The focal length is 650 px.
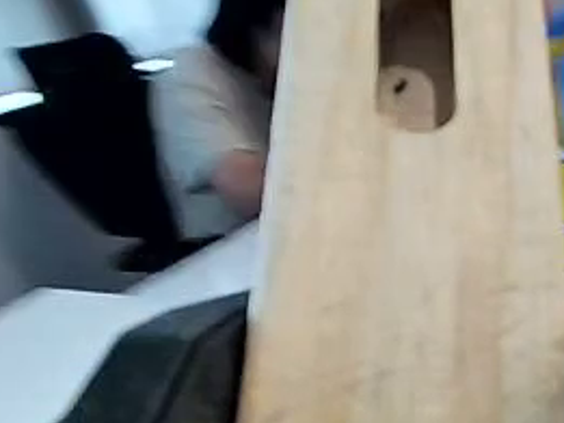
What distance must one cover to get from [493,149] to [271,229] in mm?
31

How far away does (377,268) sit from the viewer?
81 millimetres

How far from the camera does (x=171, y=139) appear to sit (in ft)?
3.863

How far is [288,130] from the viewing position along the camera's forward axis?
0.304 feet

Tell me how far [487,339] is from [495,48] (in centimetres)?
4.2

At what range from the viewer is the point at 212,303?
0.284 feet

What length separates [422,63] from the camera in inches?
3.90

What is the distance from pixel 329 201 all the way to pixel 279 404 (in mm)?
27

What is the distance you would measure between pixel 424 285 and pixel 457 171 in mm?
17

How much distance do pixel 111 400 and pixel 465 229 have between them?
0.150 feet

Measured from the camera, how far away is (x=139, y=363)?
0.070m

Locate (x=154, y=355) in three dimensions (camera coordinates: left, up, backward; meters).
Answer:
(0.013, -0.015, -0.071)

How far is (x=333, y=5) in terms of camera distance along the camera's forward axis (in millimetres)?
99

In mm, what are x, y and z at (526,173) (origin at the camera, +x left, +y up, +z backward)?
(-32, 5, -83)

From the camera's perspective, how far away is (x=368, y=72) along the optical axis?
9.4cm

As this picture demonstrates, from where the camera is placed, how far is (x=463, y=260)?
80 millimetres

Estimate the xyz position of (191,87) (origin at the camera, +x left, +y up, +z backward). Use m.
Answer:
(0.146, 0.205, -1.173)

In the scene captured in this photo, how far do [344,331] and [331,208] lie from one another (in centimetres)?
1.7
